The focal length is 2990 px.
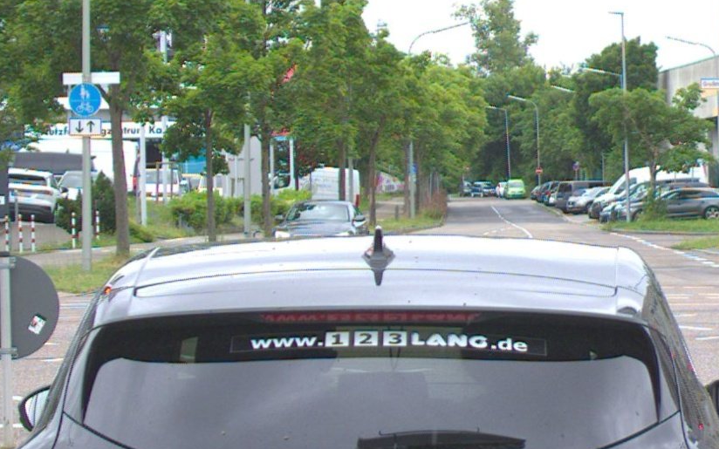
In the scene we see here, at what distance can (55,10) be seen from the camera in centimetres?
5524

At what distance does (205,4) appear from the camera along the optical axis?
54.8m

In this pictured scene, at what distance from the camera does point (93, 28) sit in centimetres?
5512

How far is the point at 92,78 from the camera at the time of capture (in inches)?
2261

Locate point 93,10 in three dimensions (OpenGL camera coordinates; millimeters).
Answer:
(-4844, 3892, -55058)

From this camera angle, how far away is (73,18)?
55337 mm

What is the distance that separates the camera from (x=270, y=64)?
6777 centimetres

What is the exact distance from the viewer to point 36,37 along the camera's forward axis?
2289 inches

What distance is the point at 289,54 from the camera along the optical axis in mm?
69656

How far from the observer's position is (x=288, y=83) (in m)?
70.8
